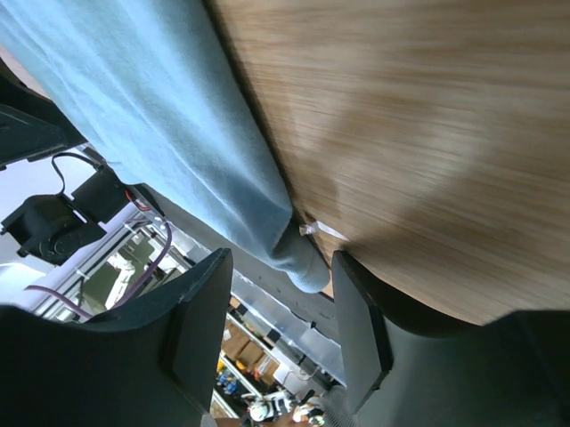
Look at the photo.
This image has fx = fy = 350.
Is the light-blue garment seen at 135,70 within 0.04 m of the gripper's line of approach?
no

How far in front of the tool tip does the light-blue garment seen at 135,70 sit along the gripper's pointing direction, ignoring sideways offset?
0.026 m

